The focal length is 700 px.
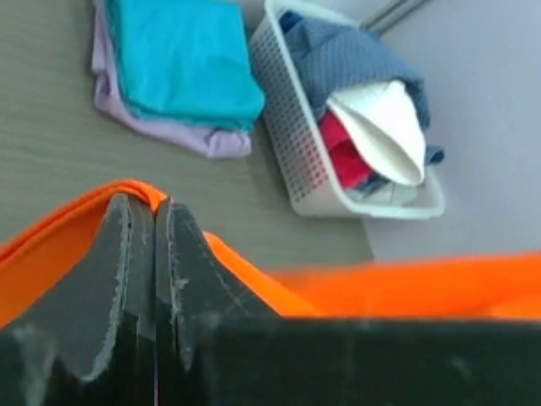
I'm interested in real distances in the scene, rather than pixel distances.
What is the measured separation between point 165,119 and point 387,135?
29.6 cm

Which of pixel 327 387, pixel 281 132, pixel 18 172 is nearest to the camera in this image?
pixel 327 387

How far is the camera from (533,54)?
1007 mm

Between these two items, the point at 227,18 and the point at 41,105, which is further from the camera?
the point at 227,18

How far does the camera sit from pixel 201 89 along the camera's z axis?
87.4 cm

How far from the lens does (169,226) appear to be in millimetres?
116

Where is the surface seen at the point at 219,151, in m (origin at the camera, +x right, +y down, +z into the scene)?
(-0.068, -0.067, 0.908)

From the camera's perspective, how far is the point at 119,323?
0.077 metres

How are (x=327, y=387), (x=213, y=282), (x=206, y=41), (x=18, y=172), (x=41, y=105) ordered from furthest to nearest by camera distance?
(x=206, y=41)
(x=41, y=105)
(x=18, y=172)
(x=213, y=282)
(x=327, y=387)

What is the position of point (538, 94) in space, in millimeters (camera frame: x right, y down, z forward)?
(362, -150, 996)

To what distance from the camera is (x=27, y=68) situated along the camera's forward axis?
752mm

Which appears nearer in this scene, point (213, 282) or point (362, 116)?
point (213, 282)

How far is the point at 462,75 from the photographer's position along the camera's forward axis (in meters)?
1.078

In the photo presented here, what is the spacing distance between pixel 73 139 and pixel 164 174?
125 mm

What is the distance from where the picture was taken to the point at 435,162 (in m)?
1.033

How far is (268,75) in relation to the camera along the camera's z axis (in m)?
0.985

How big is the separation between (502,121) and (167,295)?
3.302ft

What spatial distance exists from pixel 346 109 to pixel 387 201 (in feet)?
0.469

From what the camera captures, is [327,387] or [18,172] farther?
[18,172]

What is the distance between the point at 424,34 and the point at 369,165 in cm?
30.8

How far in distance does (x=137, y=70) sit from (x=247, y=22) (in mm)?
311

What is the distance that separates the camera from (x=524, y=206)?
0.996m

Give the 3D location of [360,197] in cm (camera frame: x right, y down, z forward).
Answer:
(12.0, -0.9, 97.7)
